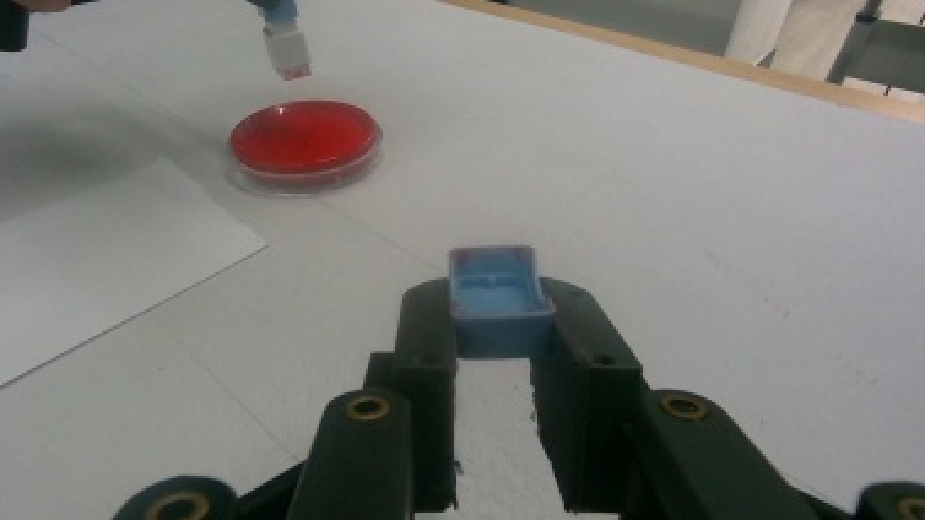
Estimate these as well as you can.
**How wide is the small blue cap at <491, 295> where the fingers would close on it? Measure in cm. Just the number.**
1.8

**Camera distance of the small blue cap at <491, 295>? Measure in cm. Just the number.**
10.2

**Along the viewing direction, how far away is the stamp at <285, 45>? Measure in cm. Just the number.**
24.5

